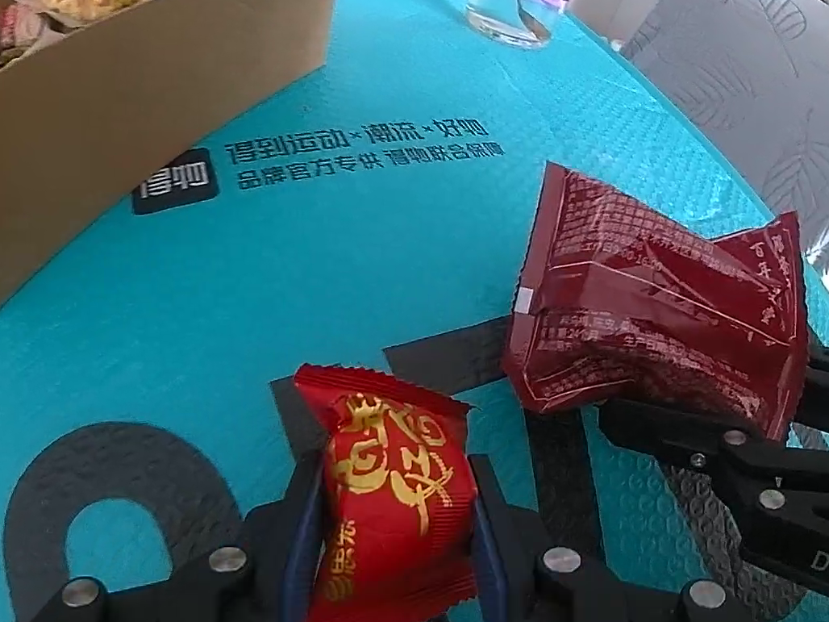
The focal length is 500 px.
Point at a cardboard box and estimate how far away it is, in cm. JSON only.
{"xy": [8, 170], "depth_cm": 11.8}
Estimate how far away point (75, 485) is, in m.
0.125
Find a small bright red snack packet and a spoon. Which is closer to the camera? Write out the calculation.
Small bright red snack packet: at (397, 472), depth ≈ 10.1 cm
Spoon: at (532, 24), depth ≈ 31.8 cm
Compare the depths: 10.1 < 31.8
Closer: small bright red snack packet
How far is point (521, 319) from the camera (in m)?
0.154
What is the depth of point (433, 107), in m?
0.256
